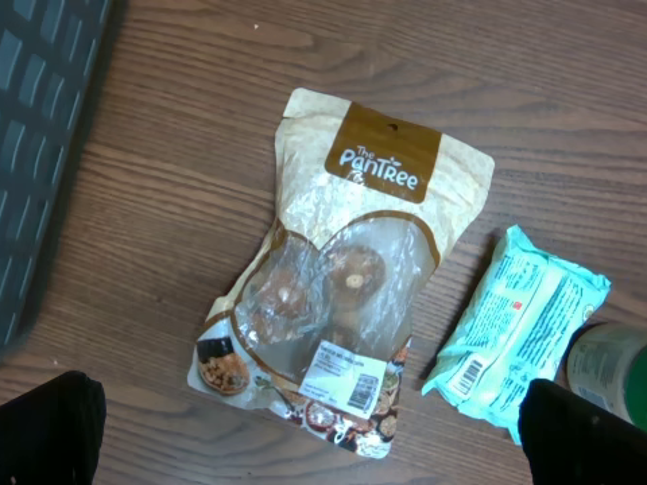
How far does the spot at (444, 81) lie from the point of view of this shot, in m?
0.325
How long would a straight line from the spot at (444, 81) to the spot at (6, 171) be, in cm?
28.6
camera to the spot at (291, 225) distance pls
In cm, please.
28.5
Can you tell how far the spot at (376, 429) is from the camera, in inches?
11.3
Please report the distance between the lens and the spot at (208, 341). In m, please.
0.283
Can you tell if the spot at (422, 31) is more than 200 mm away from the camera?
yep
